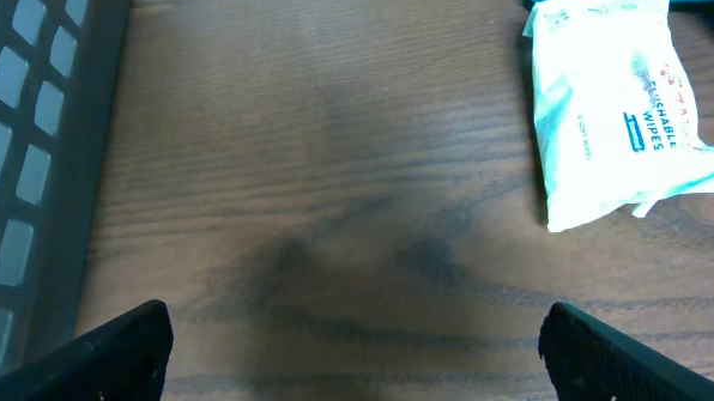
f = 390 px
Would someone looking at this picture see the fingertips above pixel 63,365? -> yes
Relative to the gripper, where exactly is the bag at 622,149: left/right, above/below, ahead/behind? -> right by 0.111 metres; up by 0.017 metres; forward by 0.077 metres
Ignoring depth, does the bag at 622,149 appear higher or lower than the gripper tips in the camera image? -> higher
